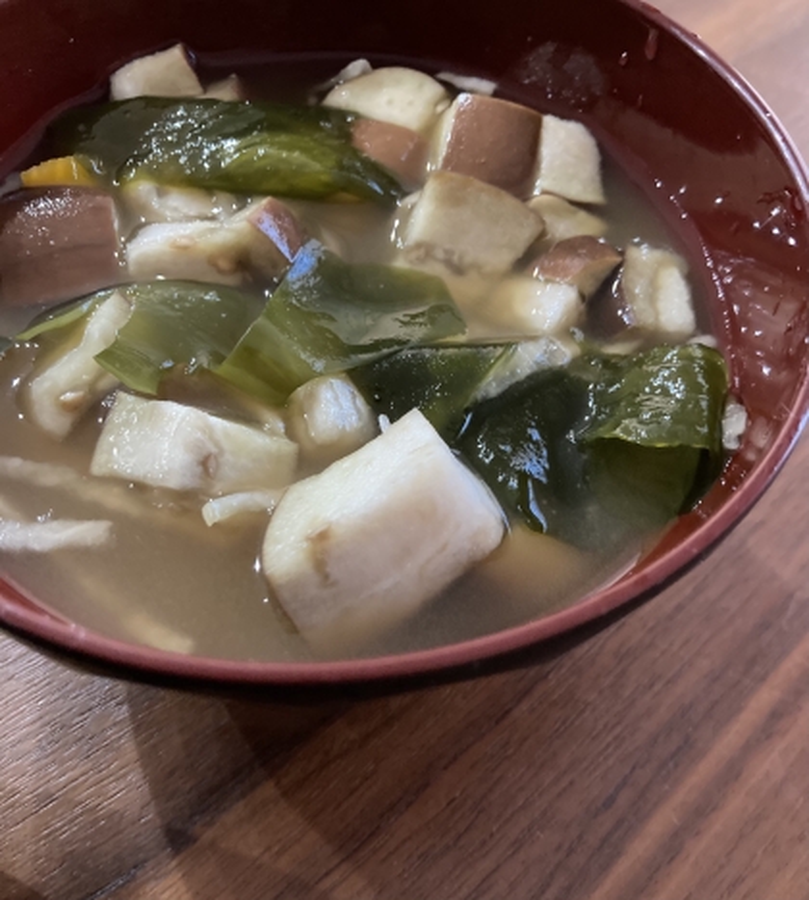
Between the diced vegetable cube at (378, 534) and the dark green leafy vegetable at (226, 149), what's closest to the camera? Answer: the diced vegetable cube
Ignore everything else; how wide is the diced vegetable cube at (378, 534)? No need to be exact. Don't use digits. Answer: three centimetres
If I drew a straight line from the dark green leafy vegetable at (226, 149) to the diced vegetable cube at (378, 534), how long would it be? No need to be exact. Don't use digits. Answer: seven centimetres
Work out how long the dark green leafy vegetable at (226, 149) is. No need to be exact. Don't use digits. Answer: five centimetres
